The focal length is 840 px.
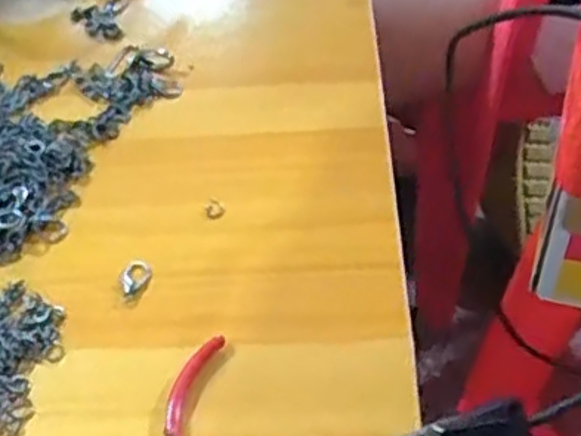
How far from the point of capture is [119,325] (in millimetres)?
452

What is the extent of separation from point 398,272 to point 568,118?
0.409ft

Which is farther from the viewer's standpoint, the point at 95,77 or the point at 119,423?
the point at 95,77

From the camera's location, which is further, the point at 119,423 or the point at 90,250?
the point at 90,250

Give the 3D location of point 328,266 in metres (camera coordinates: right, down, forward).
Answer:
(0.022, 0.027, 0.472)

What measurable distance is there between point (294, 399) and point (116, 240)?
15.0 centimetres

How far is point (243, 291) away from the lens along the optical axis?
460 mm

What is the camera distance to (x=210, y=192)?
0.510 meters

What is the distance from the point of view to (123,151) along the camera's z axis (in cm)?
54.0

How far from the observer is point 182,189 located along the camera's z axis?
51.8cm

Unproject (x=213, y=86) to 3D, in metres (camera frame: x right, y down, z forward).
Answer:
(-0.053, -0.091, 0.579)

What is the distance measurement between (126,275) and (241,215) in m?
0.076

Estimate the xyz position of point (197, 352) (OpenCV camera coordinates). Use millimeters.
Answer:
(-47, 68, 425)

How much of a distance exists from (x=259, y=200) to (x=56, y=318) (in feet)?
0.439

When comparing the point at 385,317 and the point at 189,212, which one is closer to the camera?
the point at 385,317

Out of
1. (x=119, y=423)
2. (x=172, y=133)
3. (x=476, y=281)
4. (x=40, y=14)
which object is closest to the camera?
(x=119, y=423)

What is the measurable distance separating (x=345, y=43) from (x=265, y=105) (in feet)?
0.280

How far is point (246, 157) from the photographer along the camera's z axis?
52.4 centimetres

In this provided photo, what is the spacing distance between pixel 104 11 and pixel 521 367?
0.436m

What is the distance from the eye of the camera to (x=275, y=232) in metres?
0.490

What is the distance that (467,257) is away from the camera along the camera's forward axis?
1059mm

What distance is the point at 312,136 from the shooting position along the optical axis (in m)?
0.531

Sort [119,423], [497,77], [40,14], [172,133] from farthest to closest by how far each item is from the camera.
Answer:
1. [497,77]
2. [40,14]
3. [172,133]
4. [119,423]
